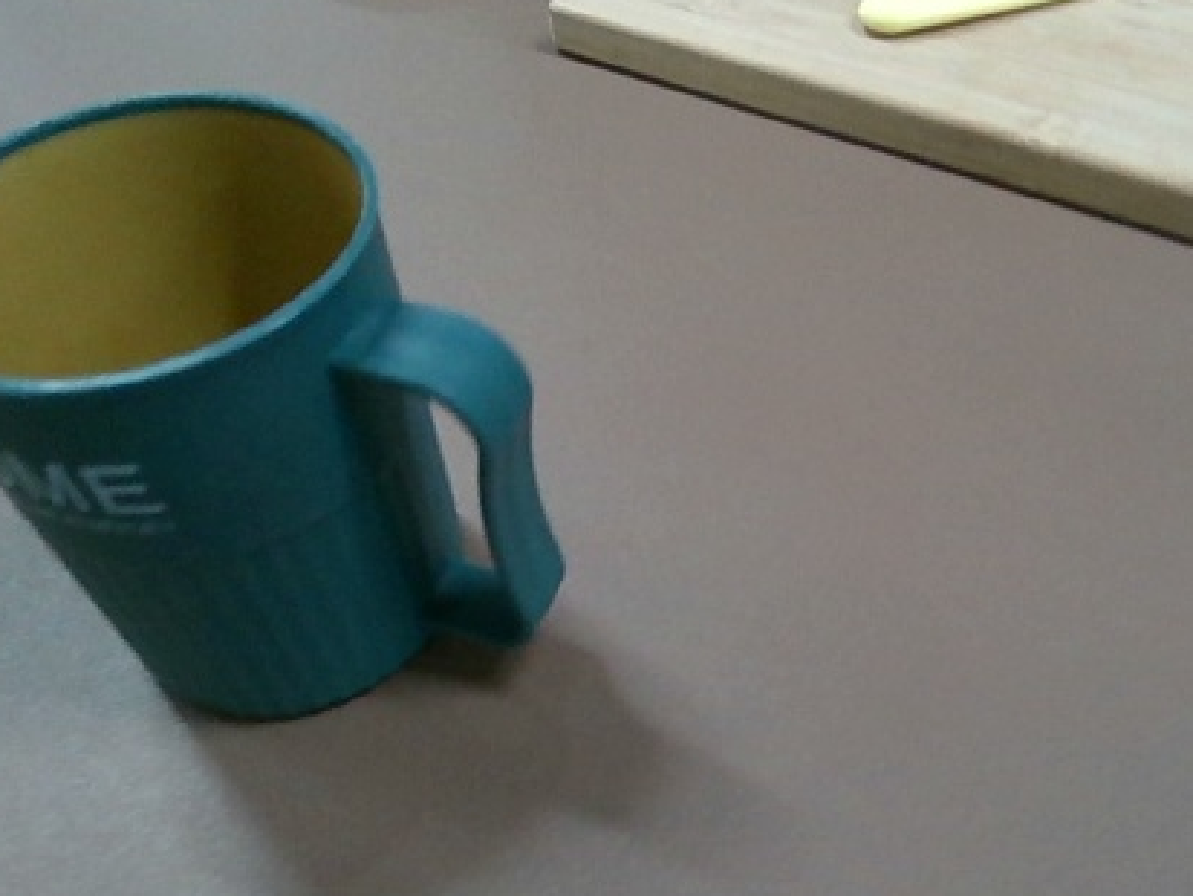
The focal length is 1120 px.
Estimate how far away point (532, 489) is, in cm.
20.9
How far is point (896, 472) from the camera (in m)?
0.277
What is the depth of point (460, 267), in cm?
33.2
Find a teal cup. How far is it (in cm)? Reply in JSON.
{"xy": [142, 304], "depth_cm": 23.3}
